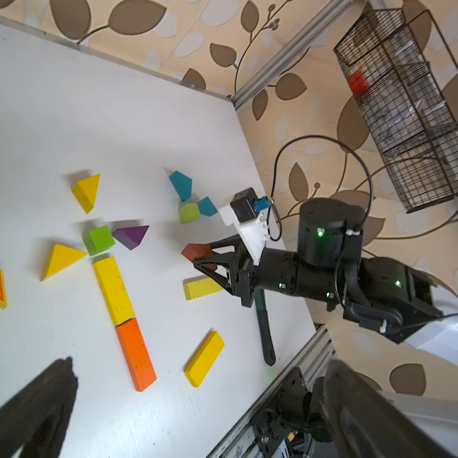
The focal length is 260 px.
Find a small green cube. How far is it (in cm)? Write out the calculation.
Pixel: (99, 241)
Edge pixels: (86, 245), (111, 235)
Size in pixels = √((111 - 86)² + (245 - 235)²) = 27 px
Real size ≈ 3.7 cm
Depth = focal length · real size / size in pixels = 260 · 3.7 / 27 = 35.6 cm
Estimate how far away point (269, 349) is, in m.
0.548
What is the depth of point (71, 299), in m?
0.344
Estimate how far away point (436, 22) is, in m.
0.517
